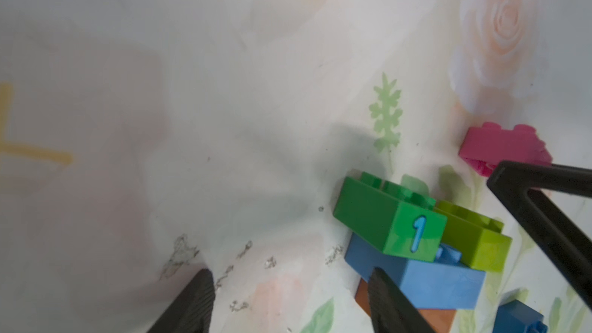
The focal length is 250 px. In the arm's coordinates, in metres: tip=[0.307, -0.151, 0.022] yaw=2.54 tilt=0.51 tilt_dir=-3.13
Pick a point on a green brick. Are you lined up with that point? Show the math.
Green brick: at (379, 208)
Spot straight below the gripper: (277, 257)
Error right in the picture ≈ 0.035 m
Error up in the picture ≈ 0.024 m
Picture right, in the arm's axes = (cos(yaw), sin(yaw)) = (cos(2.54), sin(2.54)) = (-0.824, 0.566)
Picture up, in the arm's axes = (-sin(yaw), cos(yaw)) = (-0.566, -0.824)
Move = error right × picture right + error up × picture up = 0.035 × (-0.824, 0.566) + 0.024 × (-0.566, -0.824) = (-0.042, 0.000) m
Target = tip + move = (0.307, -0.151) + (-0.042, 0.000) = (0.265, -0.151) m
Distance to move = √((-0.042)² + 0.000²) = 0.042 m
Lined up (within 0.02 m)? 0.042 ≥ 0.02, so no
